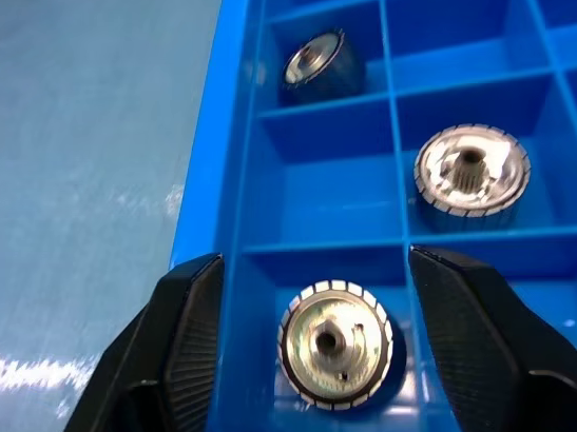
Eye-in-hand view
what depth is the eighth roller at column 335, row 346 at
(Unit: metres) 0.132
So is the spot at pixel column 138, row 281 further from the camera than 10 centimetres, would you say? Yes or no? yes
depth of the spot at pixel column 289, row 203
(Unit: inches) 7.3
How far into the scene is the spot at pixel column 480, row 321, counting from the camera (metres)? 0.072
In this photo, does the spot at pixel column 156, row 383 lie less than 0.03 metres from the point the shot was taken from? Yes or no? no
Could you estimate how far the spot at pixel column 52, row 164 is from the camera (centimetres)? 25.3
